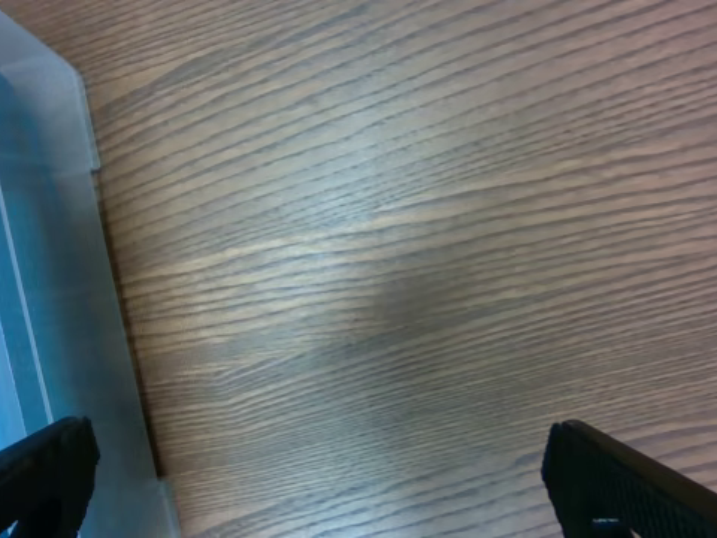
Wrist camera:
Query: what is distance of the spot at pixel (541, 405) to the camera
(in mm)
Result: 300 mm
Query: From where the camera stands, is the spot at pixel (695, 493) or the spot at pixel (38, 135) closer?
Result: the spot at pixel (695, 493)
Query: Now find how far the spot at pixel (105, 269) is from the spot at pixel (141, 57). (in mm)
Result: 135 mm
